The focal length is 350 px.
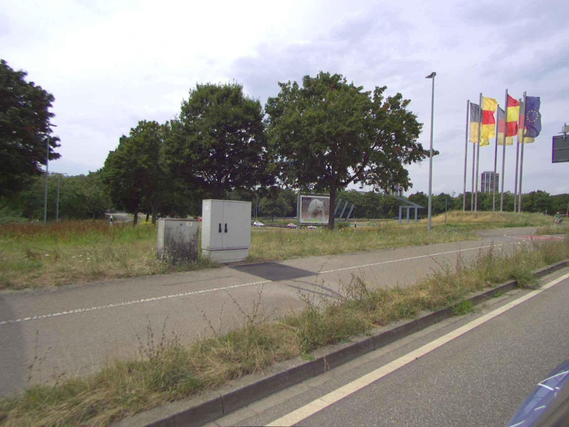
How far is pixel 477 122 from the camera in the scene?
60960mm

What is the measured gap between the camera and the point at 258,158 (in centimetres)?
3233

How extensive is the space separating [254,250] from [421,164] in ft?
74.3

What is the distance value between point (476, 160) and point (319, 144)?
51756 mm

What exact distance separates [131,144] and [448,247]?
33141 mm

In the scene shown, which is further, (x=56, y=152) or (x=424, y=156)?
(x=56, y=152)

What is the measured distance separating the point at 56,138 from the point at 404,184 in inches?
1260

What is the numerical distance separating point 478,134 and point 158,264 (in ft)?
216

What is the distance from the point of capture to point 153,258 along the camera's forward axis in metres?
7.11

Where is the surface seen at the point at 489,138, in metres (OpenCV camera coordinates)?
(35.34, -12.41, 62.78)

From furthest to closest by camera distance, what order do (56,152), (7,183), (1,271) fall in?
(56,152), (7,183), (1,271)

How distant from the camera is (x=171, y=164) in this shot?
30210mm

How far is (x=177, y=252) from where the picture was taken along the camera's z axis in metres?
7.11

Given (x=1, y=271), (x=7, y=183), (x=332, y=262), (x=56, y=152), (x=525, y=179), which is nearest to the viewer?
(x=1, y=271)

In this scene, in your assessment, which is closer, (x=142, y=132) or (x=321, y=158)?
(x=321, y=158)

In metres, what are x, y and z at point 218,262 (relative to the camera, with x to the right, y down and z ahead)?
(-1.47, 1.03, 7.72)

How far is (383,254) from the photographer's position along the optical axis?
10.2m

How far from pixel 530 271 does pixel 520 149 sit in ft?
211

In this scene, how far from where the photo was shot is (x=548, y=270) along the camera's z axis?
29.9 feet

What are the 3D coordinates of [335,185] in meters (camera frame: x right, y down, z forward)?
(4.45, -2.35, 31.41)

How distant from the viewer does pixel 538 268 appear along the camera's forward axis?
29.8 ft

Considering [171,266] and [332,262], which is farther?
[332,262]

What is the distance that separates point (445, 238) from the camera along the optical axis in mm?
15769
